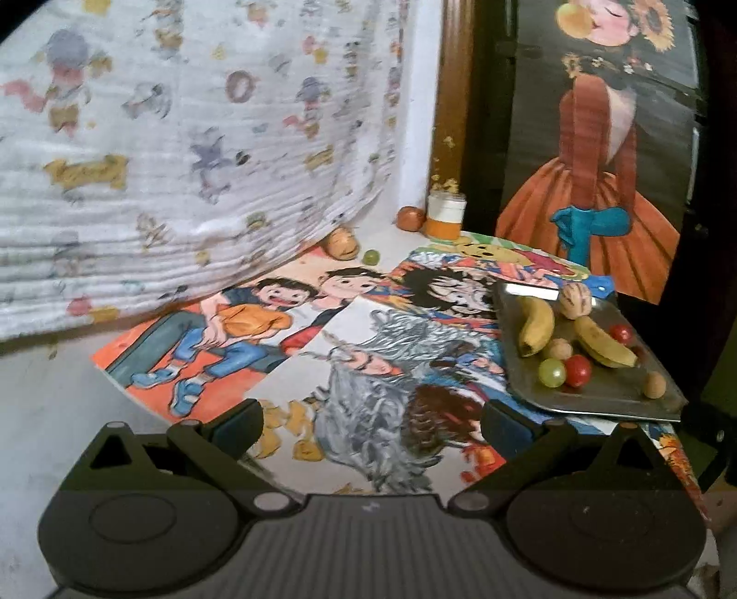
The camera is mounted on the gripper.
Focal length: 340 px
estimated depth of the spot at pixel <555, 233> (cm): 88.6
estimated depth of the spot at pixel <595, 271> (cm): 86.9
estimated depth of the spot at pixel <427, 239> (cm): 73.8
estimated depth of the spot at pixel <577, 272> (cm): 63.2
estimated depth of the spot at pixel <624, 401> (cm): 24.9
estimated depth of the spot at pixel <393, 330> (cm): 33.7
